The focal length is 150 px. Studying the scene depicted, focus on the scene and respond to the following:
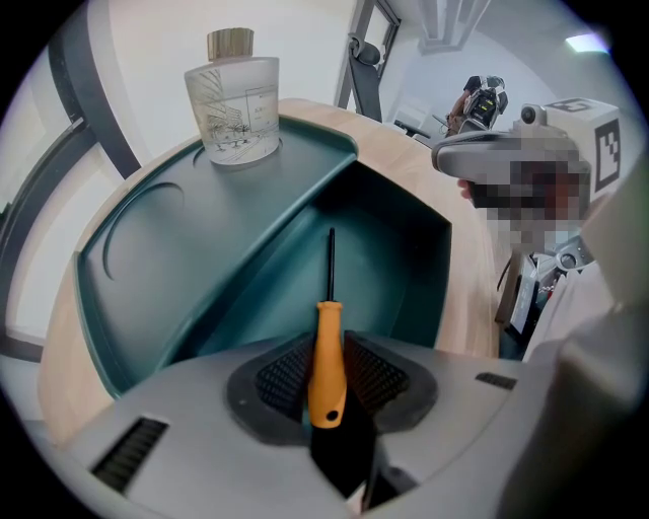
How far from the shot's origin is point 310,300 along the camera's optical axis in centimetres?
12.9

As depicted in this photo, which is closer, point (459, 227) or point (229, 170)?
point (229, 170)

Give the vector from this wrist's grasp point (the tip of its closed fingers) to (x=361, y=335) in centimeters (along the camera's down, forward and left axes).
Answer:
(-0.3, -1.8, -1.6)

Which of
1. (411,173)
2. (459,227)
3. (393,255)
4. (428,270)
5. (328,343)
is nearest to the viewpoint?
(328,343)

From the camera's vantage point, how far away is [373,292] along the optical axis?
0.465 feet

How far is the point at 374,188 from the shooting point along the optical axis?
0.470 ft

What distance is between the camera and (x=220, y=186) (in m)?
0.087

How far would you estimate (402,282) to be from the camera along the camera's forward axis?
0.494 ft

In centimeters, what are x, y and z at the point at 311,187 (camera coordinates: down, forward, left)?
(-4.7, 9.6, 0.9)

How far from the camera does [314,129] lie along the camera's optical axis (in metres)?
0.123

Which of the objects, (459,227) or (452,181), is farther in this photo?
(452,181)

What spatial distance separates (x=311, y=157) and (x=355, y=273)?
0.110 meters

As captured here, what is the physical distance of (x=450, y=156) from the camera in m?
0.084

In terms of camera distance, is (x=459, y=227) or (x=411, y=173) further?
(x=411, y=173)

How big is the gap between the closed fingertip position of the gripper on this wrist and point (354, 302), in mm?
34

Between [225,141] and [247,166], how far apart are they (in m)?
0.025

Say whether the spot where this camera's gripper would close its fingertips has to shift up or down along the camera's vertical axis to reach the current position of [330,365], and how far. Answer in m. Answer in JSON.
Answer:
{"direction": "down", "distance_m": 0.023}

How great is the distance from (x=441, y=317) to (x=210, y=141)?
203 mm

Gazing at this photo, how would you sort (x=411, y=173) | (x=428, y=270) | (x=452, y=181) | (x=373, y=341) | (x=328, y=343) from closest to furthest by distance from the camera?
(x=373, y=341) < (x=328, y=343) < (x=428, y=270) < (x=411, y=173) < (x=452, y=181)

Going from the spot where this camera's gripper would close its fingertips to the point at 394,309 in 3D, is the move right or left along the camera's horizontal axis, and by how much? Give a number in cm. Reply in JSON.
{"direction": "right", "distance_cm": 6.0}

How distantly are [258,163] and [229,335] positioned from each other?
137mm

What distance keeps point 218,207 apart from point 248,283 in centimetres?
6.9

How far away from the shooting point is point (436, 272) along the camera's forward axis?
0.372ft

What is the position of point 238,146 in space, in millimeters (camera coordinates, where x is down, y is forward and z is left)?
(-81, 88, 62)

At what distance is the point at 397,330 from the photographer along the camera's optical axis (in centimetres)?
12.3

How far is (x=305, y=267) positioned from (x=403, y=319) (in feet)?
0.331

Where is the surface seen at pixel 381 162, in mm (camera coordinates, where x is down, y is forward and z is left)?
(-184, 257, -109)
